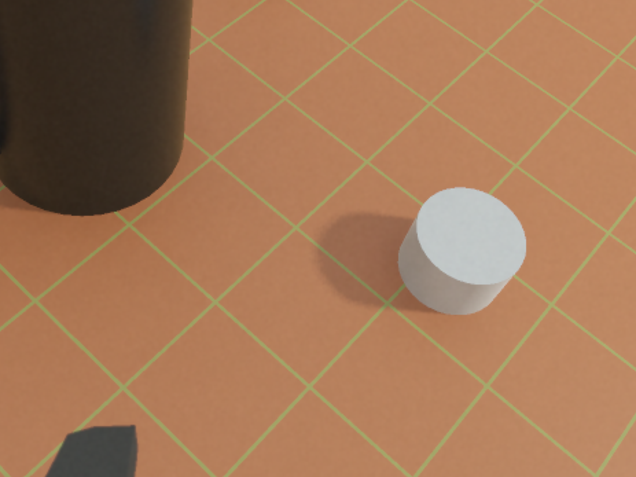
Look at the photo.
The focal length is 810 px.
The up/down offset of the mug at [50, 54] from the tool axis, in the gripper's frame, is 1.0 centimeters up.
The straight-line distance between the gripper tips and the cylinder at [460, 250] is 17.7 centimeters.
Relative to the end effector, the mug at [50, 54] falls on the left.
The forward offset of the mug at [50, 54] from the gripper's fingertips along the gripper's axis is 14.1 centimeters.
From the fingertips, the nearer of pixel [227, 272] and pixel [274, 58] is pixel [227, 272].
